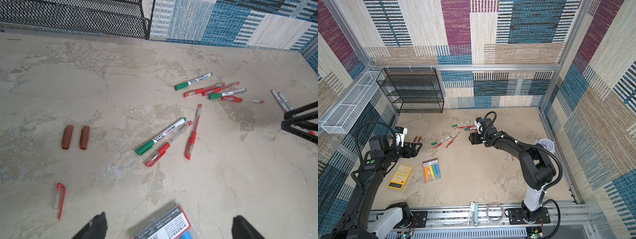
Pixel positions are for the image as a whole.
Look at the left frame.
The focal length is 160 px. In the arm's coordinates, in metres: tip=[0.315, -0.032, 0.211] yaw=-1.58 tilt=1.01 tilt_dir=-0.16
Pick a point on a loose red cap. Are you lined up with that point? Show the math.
Loose red cap: pixel (60, 196)
Where the gripper would land if lowered straight down: (141, 229)
Offset right in the image ≈ -0.131 m
Offset up in the image ≈ 0.044 m
Image right, in the arm's axes = (cos(yaw), sin(yaw)) = (cos(-1.58), sin(-1.58)) = (-0.009, -1.000)
Image up, in the arm's axes = (-sin(yaw), cos(yaw)) = (1.000, -0.009)
Move = offset right × image right + offset up × image up = -0.131 × (-0.009, -1.000) + 0.044 × (1.000, -0.009) = (0.045, 0.131) m
Target = tip + move = (0.315, -0.032) + (0.045, 0.131) = (0.360, 0.099) m
Distance to move = √(0.045² + 0.131²) = 0.139 m
Lined up (within 0.02 m)? 0.139 ≥ 0.02, so no
